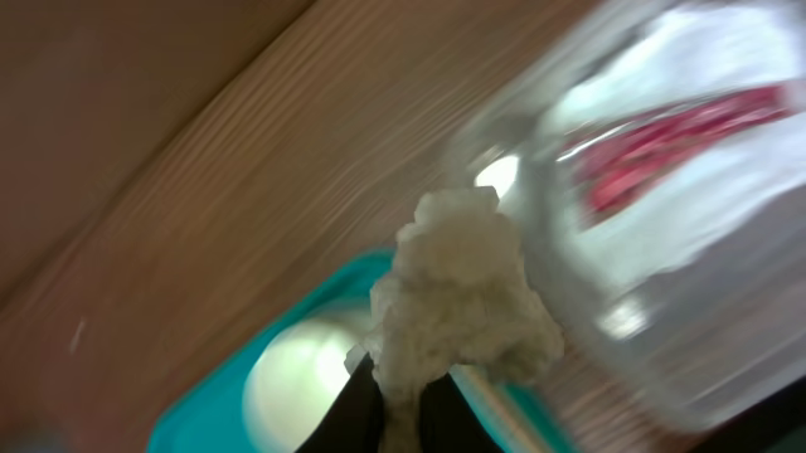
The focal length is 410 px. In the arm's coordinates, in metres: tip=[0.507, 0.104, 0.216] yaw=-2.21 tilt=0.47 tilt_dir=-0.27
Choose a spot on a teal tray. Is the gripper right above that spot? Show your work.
Teal tray: at (199, 427)
Going straight down, the gripper lands at: (452, 272)
Error right in the picture ≈ -0.219 m
Error up in the picture ≈ -0.141 m
Picture right, in the arm's axes = (cos(yaw), sin(yaw)) = (cos(-2.21), sin(-2.21)) = (-0.597, -0.803)
Picture up, in the arm's axes = (-sin(yaw), cos(yaw)) = (0.803, -0.597)
Move = error right × picture right + error up × picture up = -0.219 × (-0.597, -0.803) + (-0.141) × (0.803, -0.597) = (0.018, 0.260) m
New position = tip + move = (0.507, 0.104) + (0.018, 0.260) = (0.525, 0.364) m
Distance to move = √(0.018² + 0.260²) = 0.261 m
Lined up (within 0.02 m)? 0.261 ≥ 0.02, so no
